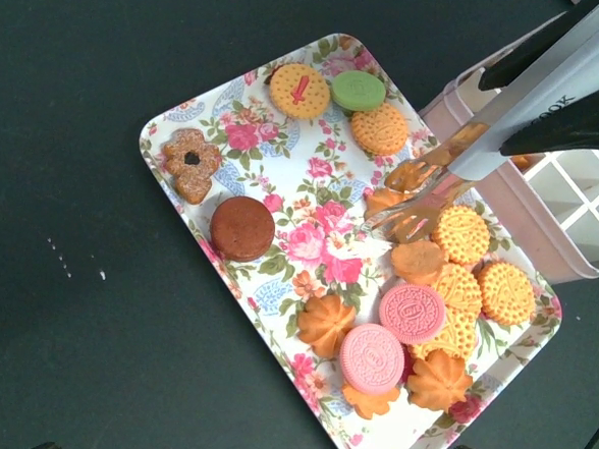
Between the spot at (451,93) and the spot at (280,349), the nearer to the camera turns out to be the spot at (280,349).
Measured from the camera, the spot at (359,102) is 359 millimeters away.
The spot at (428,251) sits 329 millimeters from the camera.
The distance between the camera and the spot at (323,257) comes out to 325 millimeters.
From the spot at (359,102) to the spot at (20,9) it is 267 millimeters.
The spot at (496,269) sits 356 millimeters from the camera.
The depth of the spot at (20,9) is 311 millimeters.
